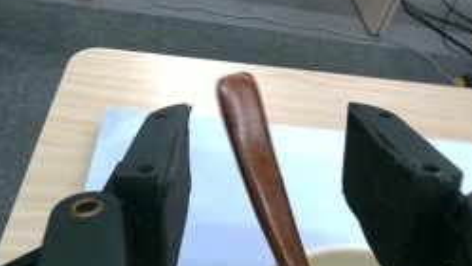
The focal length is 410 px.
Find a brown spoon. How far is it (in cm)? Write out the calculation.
Location: (239, 101)
Edge pixels: (256, 210), (287, 201)
Apparent size = sqrt((287 - 256)**2 + (210 - 201)**2) = 32 px
Real size ~ 1.2 cm
Depth = focal length * real size / apparent size = 410 * 1.2 / 32 = 15.4 cm
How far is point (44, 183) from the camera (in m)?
0.261
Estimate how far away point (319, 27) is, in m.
1.760
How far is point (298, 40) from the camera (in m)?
1.645
